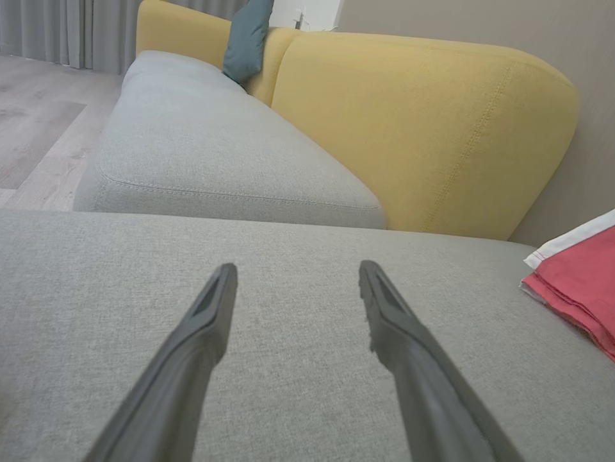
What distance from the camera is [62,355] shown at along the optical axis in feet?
0.49

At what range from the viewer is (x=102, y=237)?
25.1cm

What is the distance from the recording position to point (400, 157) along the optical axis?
2.281 feet

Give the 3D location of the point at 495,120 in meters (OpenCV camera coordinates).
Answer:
(0.327, -0.192, 0.558)

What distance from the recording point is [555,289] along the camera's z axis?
1.133ft

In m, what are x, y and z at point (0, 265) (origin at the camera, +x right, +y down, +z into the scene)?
(-0.203, 0.022, 0.192)

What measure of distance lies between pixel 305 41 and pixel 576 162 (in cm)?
99.1

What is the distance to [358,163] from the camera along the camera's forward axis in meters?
0.83

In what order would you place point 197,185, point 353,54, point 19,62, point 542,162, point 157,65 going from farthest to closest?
point 19,62 > point 157,65 > point 353,54 > point 542,162 > point 197,185

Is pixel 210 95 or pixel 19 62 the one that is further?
pixel 19 62

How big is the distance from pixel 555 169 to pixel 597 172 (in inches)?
2.87

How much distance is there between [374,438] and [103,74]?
11.656 ft

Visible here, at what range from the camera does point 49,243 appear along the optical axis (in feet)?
0.74

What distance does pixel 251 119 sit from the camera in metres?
0.86

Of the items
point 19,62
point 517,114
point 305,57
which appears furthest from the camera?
point 19,62

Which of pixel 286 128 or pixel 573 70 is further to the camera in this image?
pixel 286 128

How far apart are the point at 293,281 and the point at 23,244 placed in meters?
0.20

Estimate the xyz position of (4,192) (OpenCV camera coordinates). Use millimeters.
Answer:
(-884, -113, 857)

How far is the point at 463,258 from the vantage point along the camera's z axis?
41.2cm

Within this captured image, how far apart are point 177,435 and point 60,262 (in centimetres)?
21.5

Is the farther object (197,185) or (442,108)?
(442,108)

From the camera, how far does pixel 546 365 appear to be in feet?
0.82

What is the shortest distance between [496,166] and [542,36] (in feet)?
1.41
